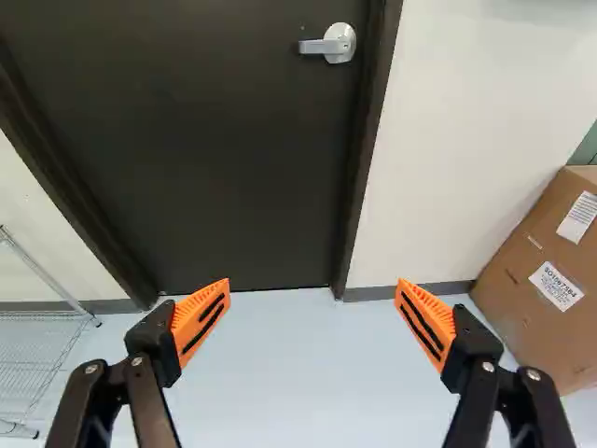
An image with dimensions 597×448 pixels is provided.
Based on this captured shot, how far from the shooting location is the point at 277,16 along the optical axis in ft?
1.661

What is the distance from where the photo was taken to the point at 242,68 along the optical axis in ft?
1.853

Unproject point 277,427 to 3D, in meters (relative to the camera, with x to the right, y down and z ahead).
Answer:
(-0.091, 0.617, 0.705)

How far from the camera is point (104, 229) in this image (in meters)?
0.794

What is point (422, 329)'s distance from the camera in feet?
0.469

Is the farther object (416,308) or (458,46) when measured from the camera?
(458,46)

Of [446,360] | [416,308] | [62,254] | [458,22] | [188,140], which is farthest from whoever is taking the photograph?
[62,254]

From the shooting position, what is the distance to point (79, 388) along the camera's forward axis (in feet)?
0.296

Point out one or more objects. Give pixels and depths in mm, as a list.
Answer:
- silver lever handle [326,45]: 495 mm
- black door [215,150]: 694 mm

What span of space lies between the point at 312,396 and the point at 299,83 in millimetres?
980

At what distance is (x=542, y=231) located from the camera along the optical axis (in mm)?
767

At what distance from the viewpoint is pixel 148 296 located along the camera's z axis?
3.369 feet

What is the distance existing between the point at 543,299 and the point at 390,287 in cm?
52.4

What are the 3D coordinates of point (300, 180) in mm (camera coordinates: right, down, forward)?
(-18, -184, 775)

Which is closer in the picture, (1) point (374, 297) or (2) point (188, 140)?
(2) point (188, 140)

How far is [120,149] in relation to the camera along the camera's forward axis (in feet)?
2.224

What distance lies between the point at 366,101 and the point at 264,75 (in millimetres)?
272

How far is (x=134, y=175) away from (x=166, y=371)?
2.744 feet
